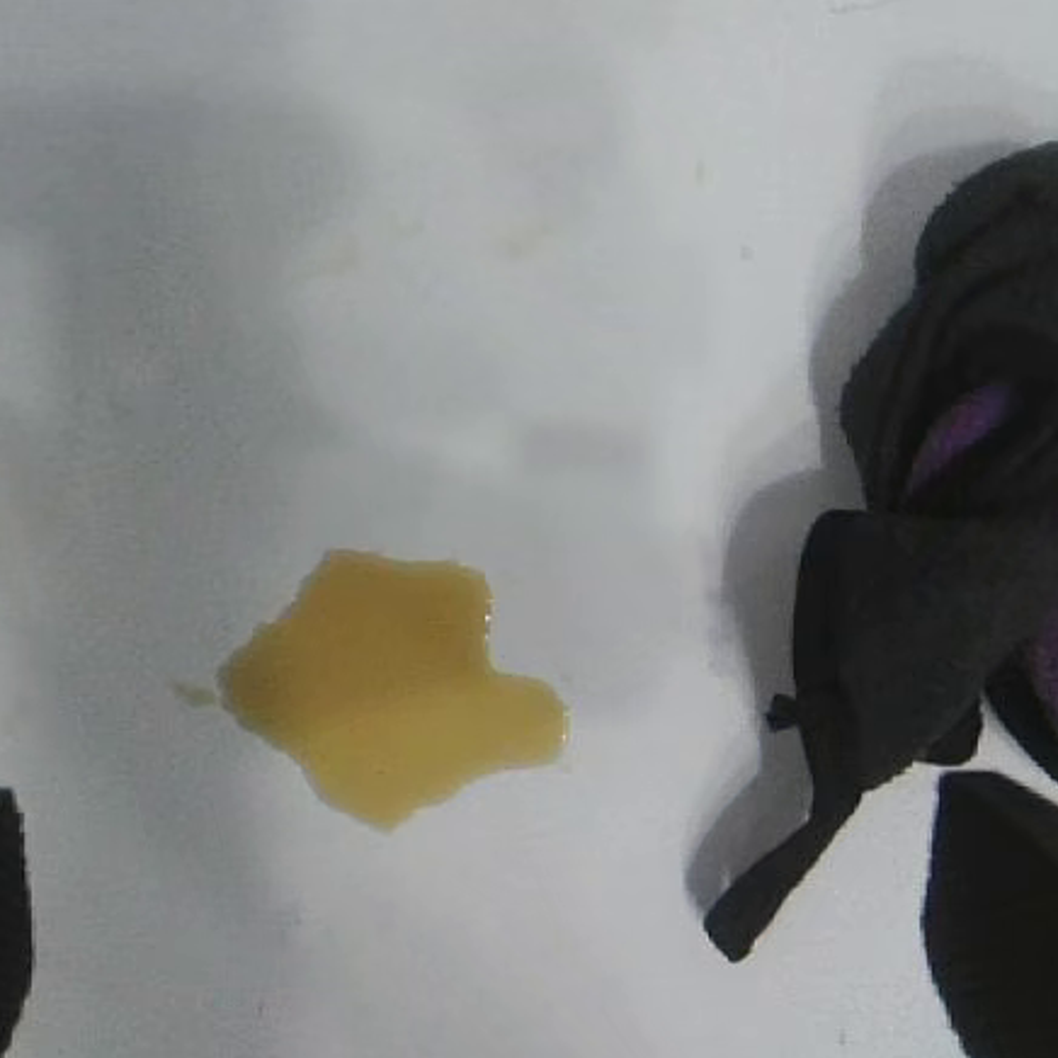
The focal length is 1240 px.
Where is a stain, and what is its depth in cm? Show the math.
Pixel: (374, 683)
Endpoints: (299, 591), (491, 773)
Size in the image = √((491 − 299)² + (773 − 591)²) = 265 px
Real size ≈ 5.9 cm
Depth = focal length × real size ÷ size in the image = 1240 × 5.9 ÷ 265 = 27.6 cm
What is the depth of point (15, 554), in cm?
30.1
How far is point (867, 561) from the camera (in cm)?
20.9
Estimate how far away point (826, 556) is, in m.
0.215
